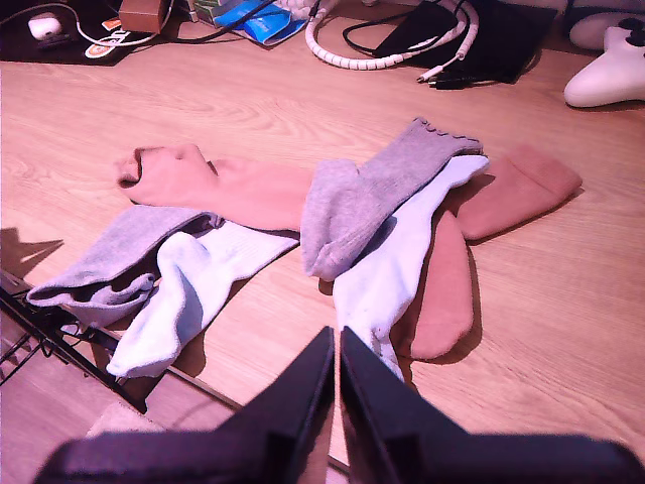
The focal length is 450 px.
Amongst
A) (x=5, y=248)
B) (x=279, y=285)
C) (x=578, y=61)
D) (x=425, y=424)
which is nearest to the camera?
(x=425, y=424)

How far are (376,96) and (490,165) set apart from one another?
174mm

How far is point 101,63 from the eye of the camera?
26.35 inches

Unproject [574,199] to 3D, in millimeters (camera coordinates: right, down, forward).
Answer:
(209, -39, 390)

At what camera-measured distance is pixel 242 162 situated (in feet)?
1.569

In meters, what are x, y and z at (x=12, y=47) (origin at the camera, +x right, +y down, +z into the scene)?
(-0.504, -0.313, 0.723)

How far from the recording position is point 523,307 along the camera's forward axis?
0.330 m

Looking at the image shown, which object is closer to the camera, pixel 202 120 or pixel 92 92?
pixel 202 120

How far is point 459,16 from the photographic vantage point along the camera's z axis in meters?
0.591

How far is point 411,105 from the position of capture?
0.511 meters

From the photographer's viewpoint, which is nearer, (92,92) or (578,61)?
(578,61)

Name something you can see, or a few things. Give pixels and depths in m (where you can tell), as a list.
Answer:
- pale wooden desk (564, 301): 0.328 m
- frilly cuff (373, 193)
- pale-blue sock (394, 261): 0.332 m
- white game controller (609, 72): 0.439 m

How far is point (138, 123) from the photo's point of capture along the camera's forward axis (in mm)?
558

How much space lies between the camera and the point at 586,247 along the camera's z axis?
0.356 metres

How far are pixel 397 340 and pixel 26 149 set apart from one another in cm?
50.8

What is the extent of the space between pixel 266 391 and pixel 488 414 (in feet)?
0.776

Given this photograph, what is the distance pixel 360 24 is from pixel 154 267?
0.468 meters

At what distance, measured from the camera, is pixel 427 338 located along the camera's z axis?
30.4 centimetres
